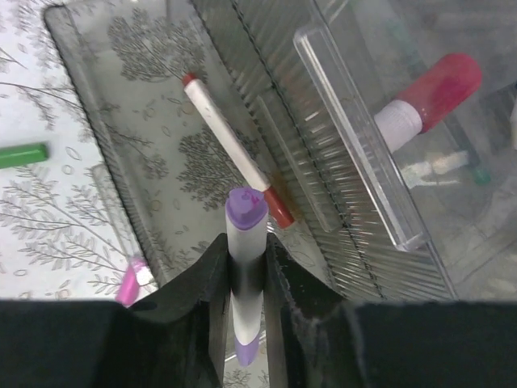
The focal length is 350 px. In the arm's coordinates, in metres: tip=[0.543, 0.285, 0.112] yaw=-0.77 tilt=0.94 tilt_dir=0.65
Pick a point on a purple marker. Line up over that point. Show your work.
Purple marker: at (245, 226)
Where the gripper would land: (219, 230)
Gap right in the picture: about -0.008 m (measured parallel to the ground, though from here the point appears right of the landing spot)
Gap up in the picture: about 0.007 m
Picture right, in the arm's axes = (cos(yaw), sin(yaw)) = (cos(-0.77), sin(-0.77)) = (0.718, -0.696)
Picture up, in the arm's axes = (-sin(yaw), cos(yaw)) = (0.696, 0.718)
Move = gap right * picture right + gap up * picture up = -0.008 * (0.718, -0.696) + 0.007 * (0.696, 0.718) = (-0.001, 0.011) m
Target = tip + move = (0.543, 0.285) + (-0.001, 0.011) = (0.542, 0.296) m
Distance to move = sqrt((-0.001)^2 + 0.011^2) = 0.011 m
Lined up before the move (within 0.02 m)? 0.011 < 0.02, so yes
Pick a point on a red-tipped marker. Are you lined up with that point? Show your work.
Red-tipped marker: at (233, 149)
Where the gripper would land: (219, 230)
Gap right in the picture: about 0.007 m
Gap up in the picture: about 0.054 m
Picture right, in the arm's axes = (cos(yaw), sin(yaw)) = (cos(-0.77), sin(-0.77)) = (0.718, -0.696)
Picture up, in the arm's axes = (-sin(yaw), cos(yaw)) = (0.696, 0.718)
Move = gap right * picture right + gap up * picture up = 0.007 * (0.718, -0.696) + 0.054 * (0.696, 0.718) = (0.043, 0.034) m
Target = tip + move = (0.543, 0.285) + (0.043, 0.034) = (0.586, 0.319) m
Distance to move = sqrt(0.043^2 + 0.034^2) = 0.055 m
Lined up (within 0.02 m)? 0.055 >= 0.02, so no
